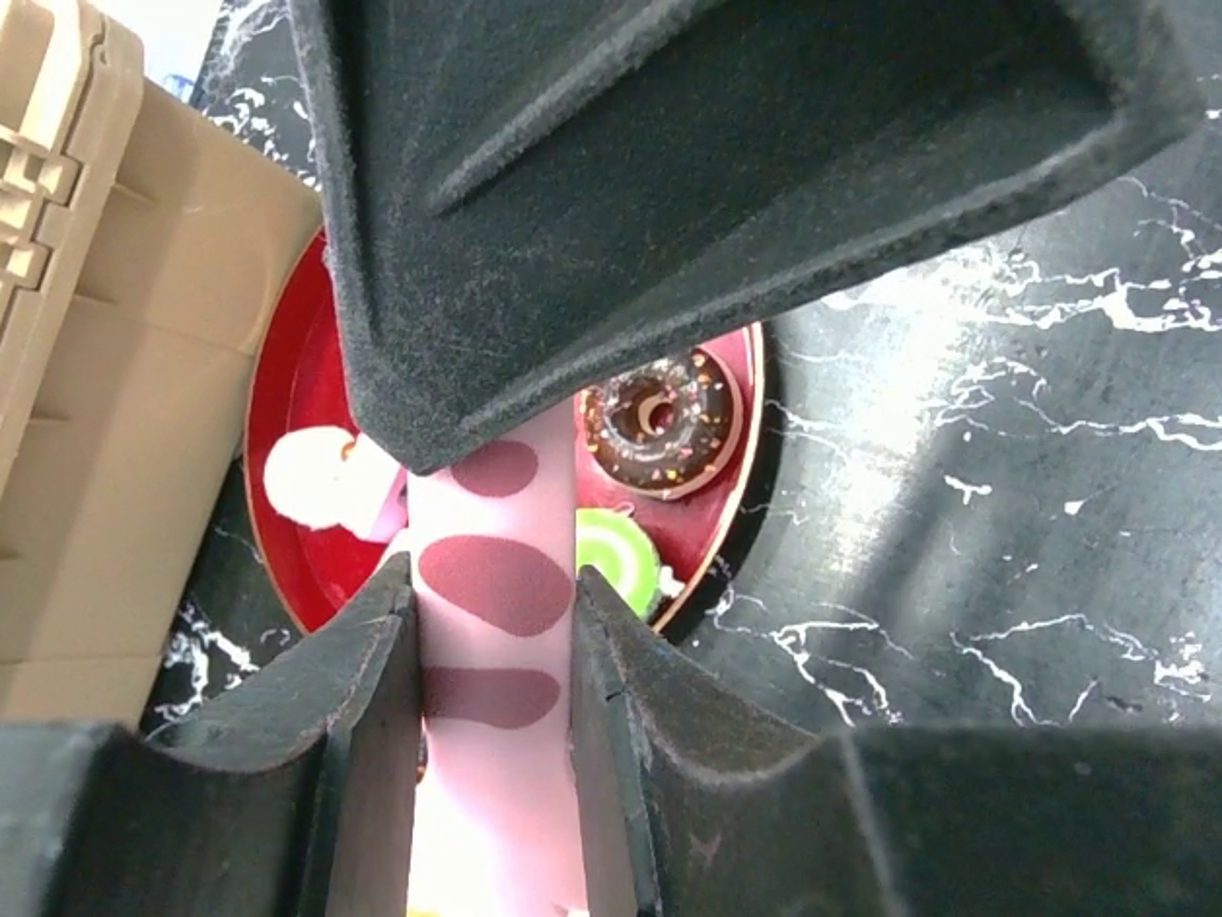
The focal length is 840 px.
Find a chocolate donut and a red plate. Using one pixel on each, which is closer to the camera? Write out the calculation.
Chocolate donut: at (666, 409), depth ≈ 37.1 cm
Red plate: at (322, 563), depth ≈ 47.8 cm
Depths: 37.1 < 47.8
Closer to the camera: chocolate donut
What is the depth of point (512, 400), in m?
0.09
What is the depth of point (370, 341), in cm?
9.2
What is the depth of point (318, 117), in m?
0.07
